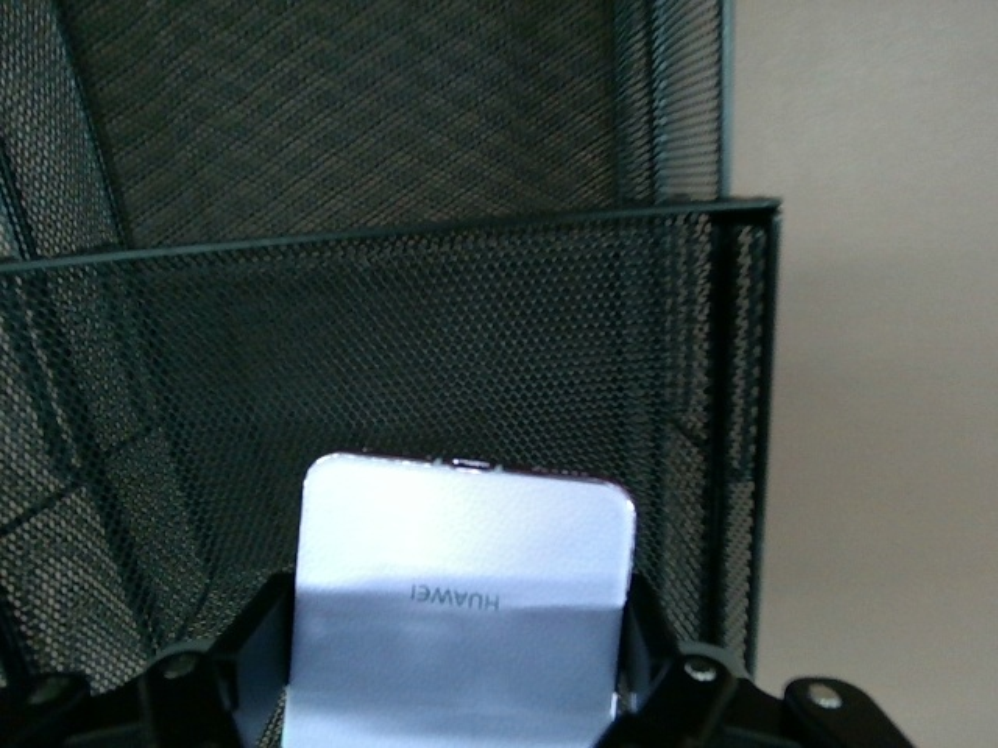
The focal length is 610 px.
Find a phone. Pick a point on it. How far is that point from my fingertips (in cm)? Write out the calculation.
Where the fingertips would meet: pixel (463, 596), depth ≈ 16.4 cm
Phone: pixel (462, 583), depth ≈ 13.3 cm
Forward = object depth − fingertip depth = 13.3 − 16.4 = -3.1 cm
Right of the fingertips ≈ 0.2 cm
Down from the fingertips ≈ -1.4 cm
Total distance = √(forward² + right² + down²) = √((-3.1)² + 0.2² + (-1.4)²) = 3.4 cm
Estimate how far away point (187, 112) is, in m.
0.269
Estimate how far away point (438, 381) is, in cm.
31.2
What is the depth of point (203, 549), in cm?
32.3
